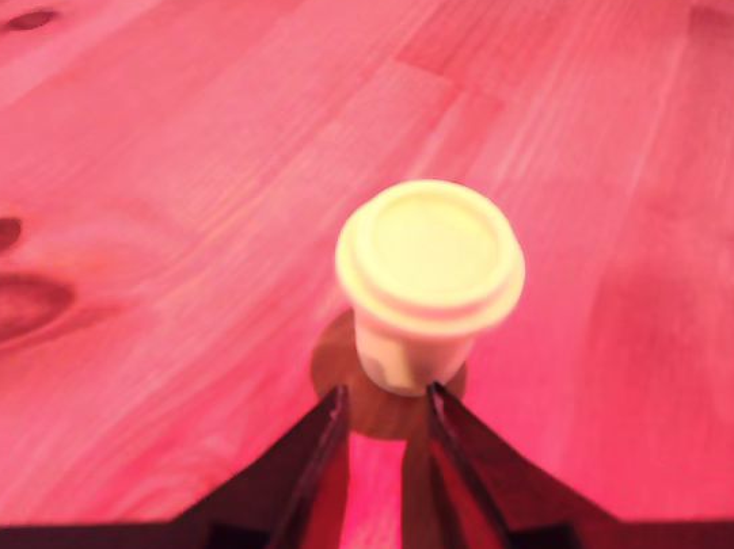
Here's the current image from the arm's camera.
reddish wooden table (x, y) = column 125, row 140
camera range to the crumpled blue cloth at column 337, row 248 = Not visible
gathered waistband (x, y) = Not in the image
